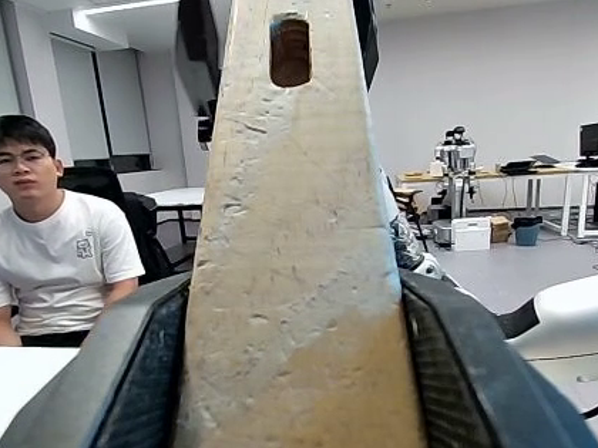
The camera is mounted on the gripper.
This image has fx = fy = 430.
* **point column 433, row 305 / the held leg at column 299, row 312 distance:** 2.3 cm
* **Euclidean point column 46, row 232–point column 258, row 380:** 138.4 cm
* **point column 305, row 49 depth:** 11.4 cm
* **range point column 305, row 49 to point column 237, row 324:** 7.4 cm
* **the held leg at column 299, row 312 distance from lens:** 7.8 cm
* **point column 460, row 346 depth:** 6.3 cm
